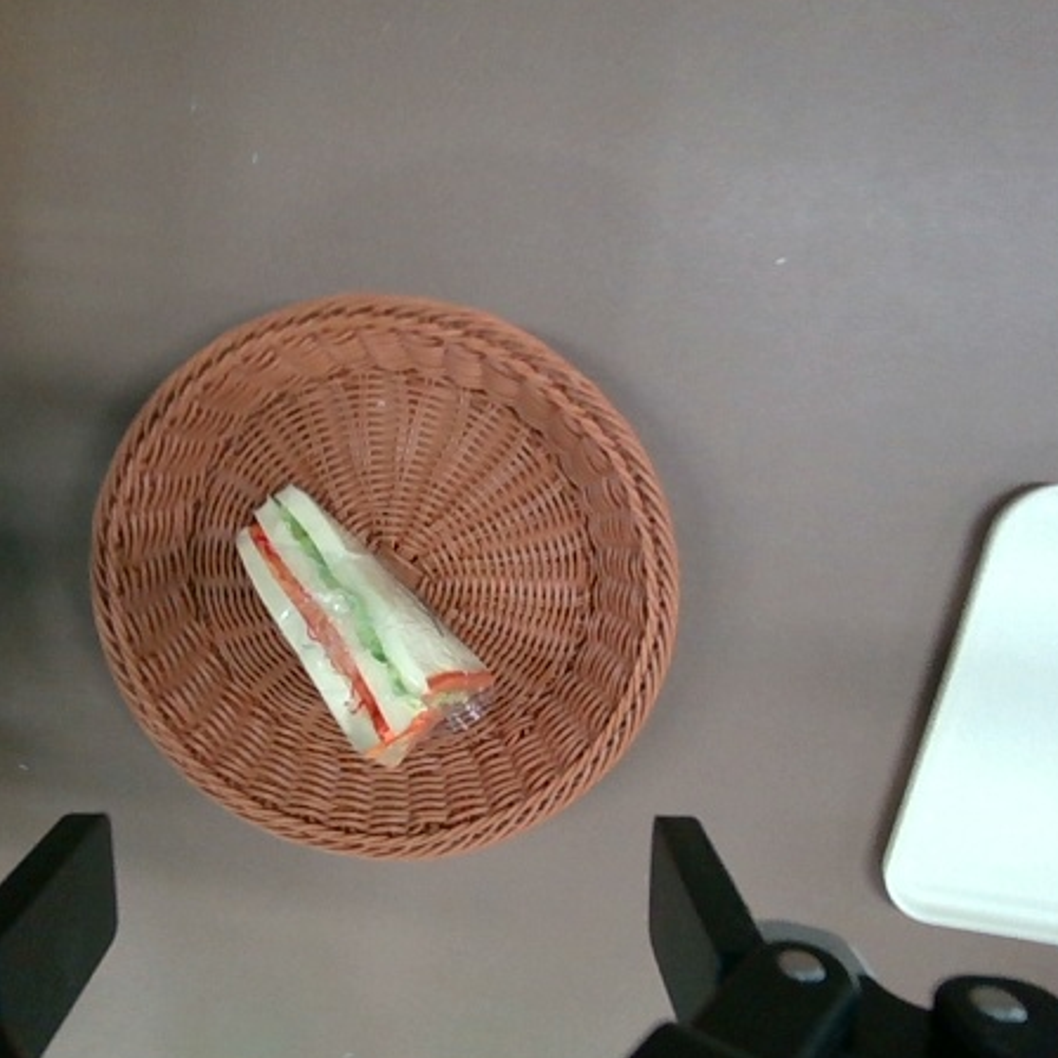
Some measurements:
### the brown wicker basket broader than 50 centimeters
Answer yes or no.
no

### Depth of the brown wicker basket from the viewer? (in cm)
47.0

